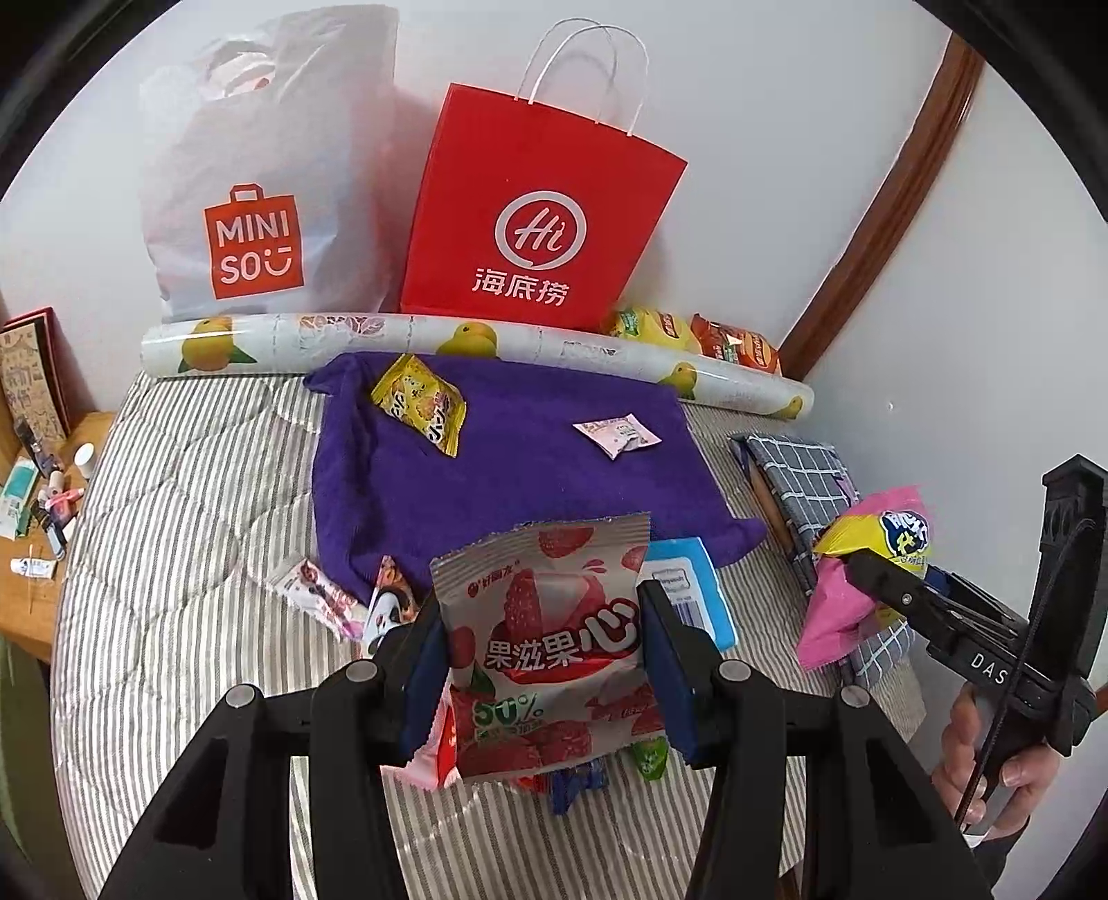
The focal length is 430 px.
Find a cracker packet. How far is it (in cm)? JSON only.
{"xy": [409, 392], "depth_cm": 31.8}
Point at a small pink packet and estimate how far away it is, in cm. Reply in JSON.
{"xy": [621, 433], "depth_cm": 40.4}
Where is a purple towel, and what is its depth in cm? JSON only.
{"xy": [386, 491], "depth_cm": 30.2}
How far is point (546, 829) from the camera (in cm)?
19.7
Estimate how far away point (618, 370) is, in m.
0.439
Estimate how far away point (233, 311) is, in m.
0.280
